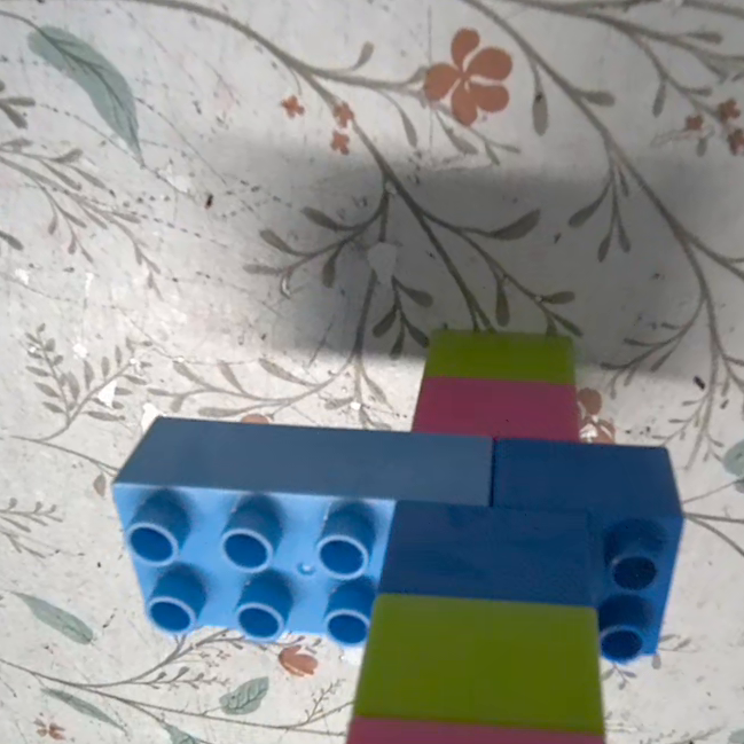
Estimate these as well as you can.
If this scene were split into depth-ordered layers for compositing, would the layer for the lime-green brick at (469,662) sit below the layer for the pink end brick at (492,408)?
A. yes
B. no
B

If both were the same real size, which would look bigger in the photo: the pink end brick at (492,408) or the lime-green brick at (469,662)?
A. the lime-green brick
B. the pink end brick
A

